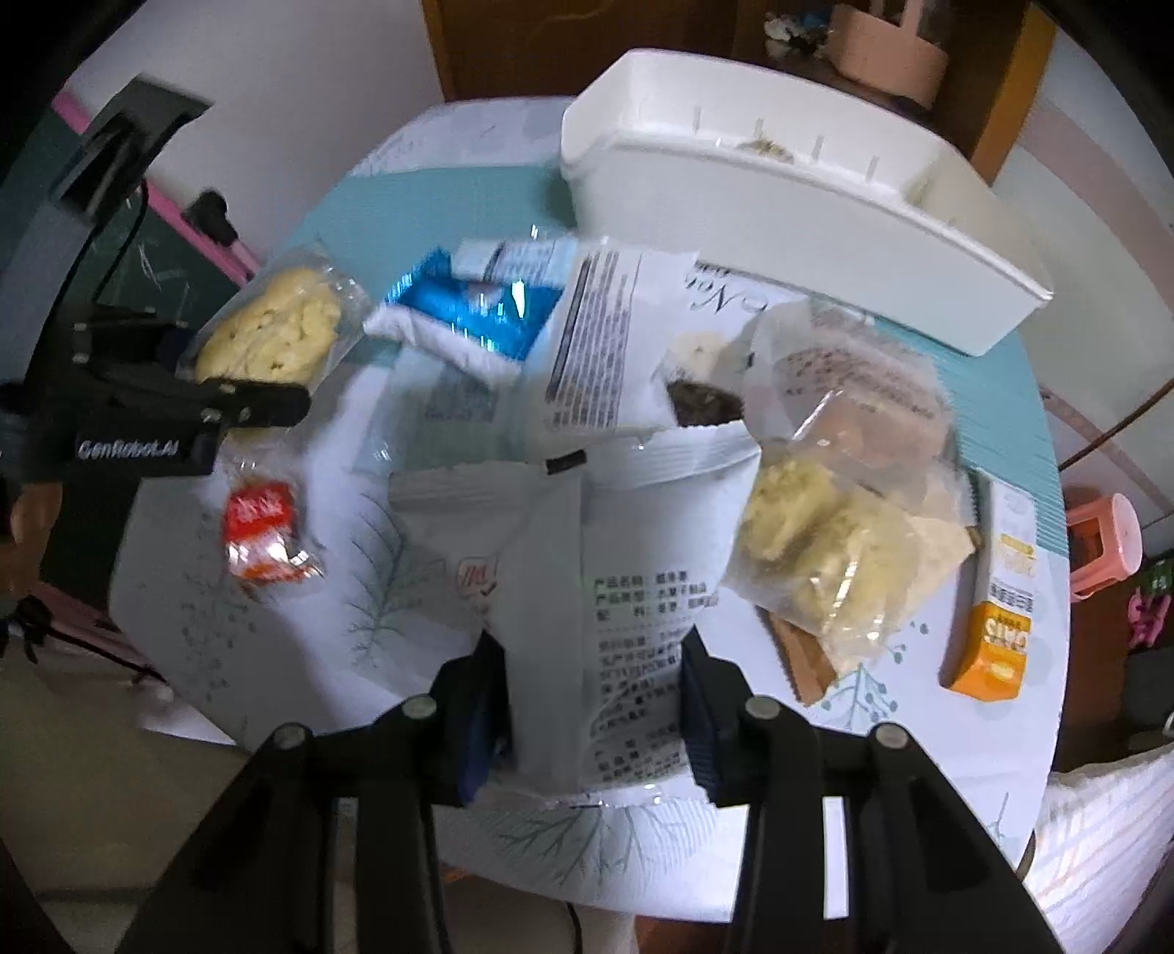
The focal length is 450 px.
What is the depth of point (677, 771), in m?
0.094
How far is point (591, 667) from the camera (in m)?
0.088
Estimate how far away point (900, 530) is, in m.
0.138
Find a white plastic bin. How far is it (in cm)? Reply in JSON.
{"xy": [870, 213], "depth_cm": 15.6}
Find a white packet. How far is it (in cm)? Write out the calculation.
Location: (593, 382)
Opposite edges: (534, 346), (660, 362)
Span in the image = √((660 − 534)² + (362 − 346)²) = 127 px
Actual span ≈ 4.7 cm
Depth = focal length × actual span / span in the image = 450 × 4.7 / 127 = 16.7 cm
